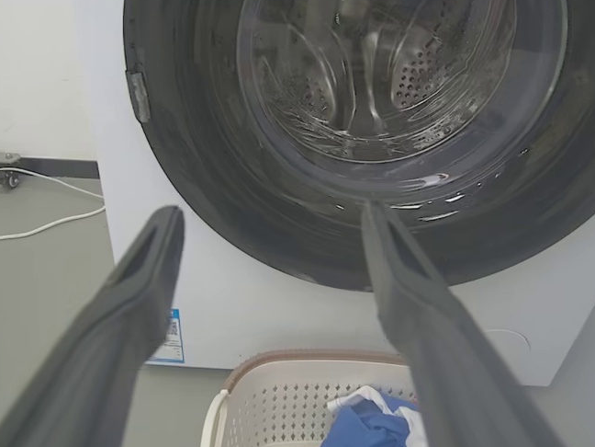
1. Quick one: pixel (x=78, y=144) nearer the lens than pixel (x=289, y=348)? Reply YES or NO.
NO
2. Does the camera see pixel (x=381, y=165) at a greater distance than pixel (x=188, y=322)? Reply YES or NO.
NO
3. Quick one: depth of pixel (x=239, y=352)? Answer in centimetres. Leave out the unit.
64.3
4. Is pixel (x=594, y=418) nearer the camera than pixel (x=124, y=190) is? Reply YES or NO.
NO
